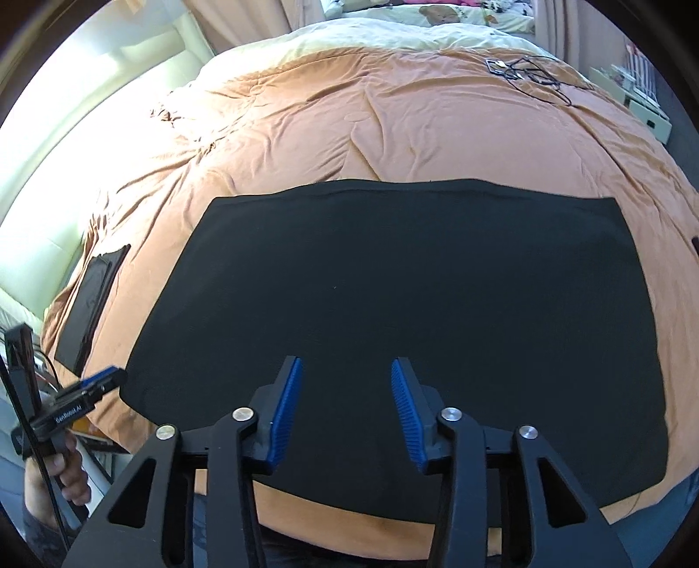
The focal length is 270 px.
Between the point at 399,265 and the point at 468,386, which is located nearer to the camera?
the point at 468,386

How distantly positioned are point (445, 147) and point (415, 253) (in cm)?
20.5

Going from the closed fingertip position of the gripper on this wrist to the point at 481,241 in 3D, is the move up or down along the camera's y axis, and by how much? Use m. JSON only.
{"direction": "up", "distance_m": 0.085}

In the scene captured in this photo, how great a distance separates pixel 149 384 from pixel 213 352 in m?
0.10

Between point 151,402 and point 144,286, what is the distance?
0.23m

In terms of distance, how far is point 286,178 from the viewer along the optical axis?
0.42 meters

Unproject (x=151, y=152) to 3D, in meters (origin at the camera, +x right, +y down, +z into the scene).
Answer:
(-0.618, -0.441, 0.640)

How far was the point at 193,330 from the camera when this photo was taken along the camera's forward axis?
0.924ft

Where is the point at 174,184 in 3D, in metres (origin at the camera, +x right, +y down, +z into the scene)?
(-0.459, -0.285, 0.601)

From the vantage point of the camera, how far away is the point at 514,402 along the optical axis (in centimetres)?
16.9

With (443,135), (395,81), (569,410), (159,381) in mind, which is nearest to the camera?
(569,410)

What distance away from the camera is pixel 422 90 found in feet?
1.50

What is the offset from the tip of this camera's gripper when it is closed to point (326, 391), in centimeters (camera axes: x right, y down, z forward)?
(-1.6, 4.4, 8.3)

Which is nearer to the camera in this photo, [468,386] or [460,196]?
[468,386]

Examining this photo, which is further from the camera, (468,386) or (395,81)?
(395,81)

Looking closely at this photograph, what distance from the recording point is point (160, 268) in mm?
398

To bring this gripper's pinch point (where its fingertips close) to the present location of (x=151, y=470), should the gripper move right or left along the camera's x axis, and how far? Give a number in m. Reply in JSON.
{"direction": "left", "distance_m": 0.056}

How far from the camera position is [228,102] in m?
0.73

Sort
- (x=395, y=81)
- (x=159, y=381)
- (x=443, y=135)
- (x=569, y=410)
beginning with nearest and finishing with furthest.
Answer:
1. (x=569, y=410)
2. (x=159, y=381)
3. (x=443, y=135)
4. (x=395, y=81)

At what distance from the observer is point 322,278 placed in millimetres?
285

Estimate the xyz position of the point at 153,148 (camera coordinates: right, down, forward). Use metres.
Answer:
(-0.620, -0.462, 0.650)

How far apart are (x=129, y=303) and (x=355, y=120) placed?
1.710 ft

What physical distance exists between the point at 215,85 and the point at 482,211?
42.52 inches

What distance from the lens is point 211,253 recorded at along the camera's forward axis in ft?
1.17

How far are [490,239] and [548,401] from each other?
165 mm

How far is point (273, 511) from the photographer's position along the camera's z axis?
0.17 meters

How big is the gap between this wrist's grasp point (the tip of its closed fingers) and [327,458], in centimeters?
10.0
